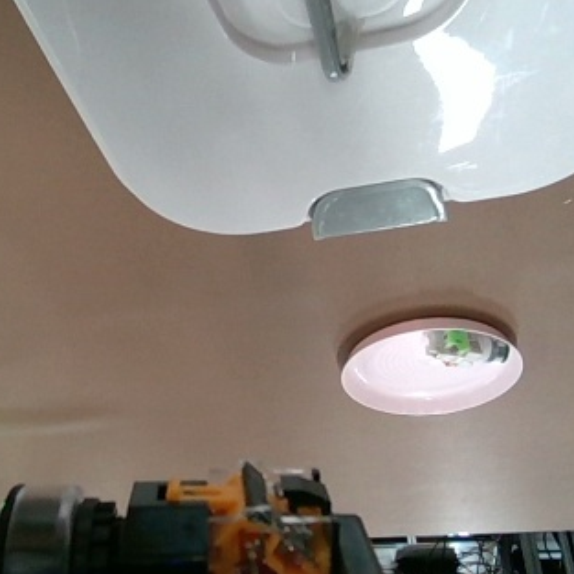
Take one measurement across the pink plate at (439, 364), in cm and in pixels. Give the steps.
Real size ≈ 17.8 cm
Edges: (343, 367), (521, 367)
Size in the image = 521 - 343 = 178 px
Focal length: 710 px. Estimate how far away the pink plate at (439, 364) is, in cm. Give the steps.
Depth = focal length × real size / size in the image = 710 × 17.8 / 178 = 71.0 cm
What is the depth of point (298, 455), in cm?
96.2
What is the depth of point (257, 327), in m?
0.704
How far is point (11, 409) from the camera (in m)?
0.884
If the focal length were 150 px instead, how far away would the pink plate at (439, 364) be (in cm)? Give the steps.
Depth = focal length × real size / size in the image = 150 × 17.8 / 178 = 15.0 cm
